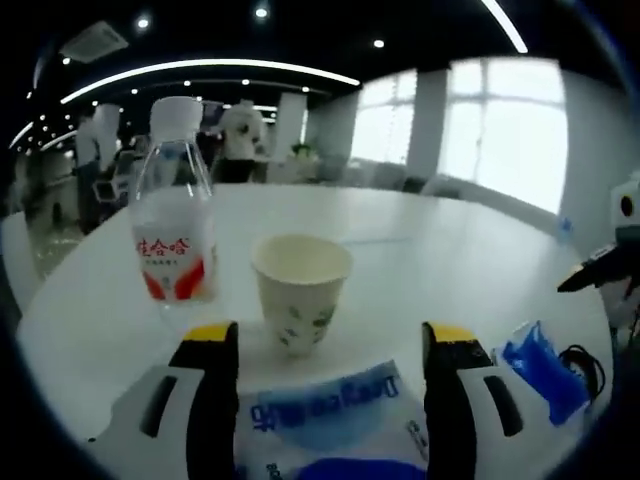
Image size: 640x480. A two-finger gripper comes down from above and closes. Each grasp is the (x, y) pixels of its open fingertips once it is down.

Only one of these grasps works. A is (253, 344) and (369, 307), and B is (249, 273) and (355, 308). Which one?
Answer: B

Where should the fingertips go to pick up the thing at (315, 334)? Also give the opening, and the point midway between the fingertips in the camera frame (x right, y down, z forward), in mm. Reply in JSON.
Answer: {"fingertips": [[239, 284], [356, 293]], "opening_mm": 90, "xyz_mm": [-23, 42, 153]}

